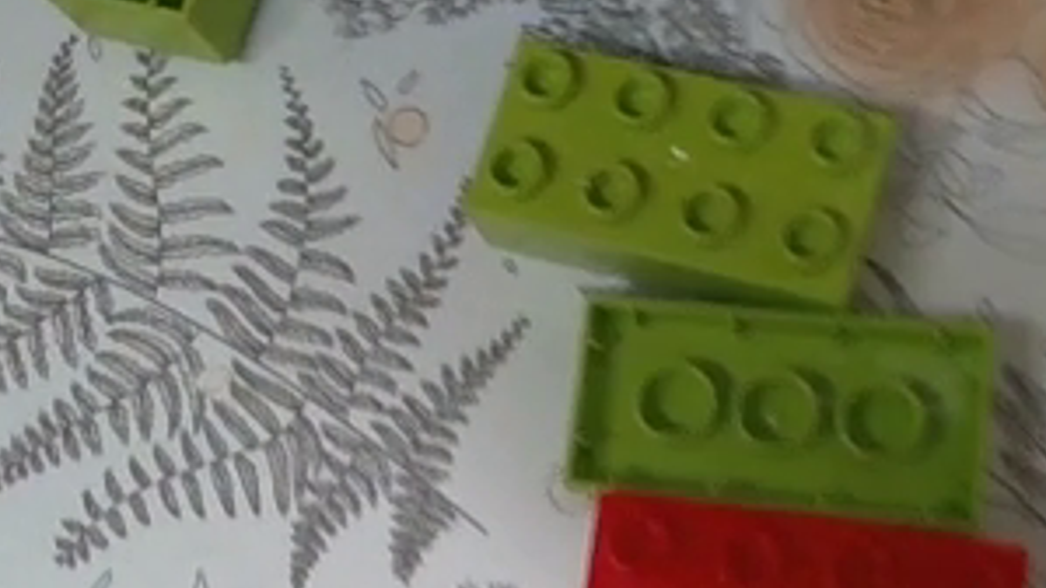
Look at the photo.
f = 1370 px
**If the arm reached for the image centre instead of the green brick seen at <781, 404>, which way would it be off from the green brick seen at <781, 404>, right or left?**
left

**If this photo were printed and then turned round through a half circle, which side would the green brick seen at <781, 404> be on, right or left?**
left

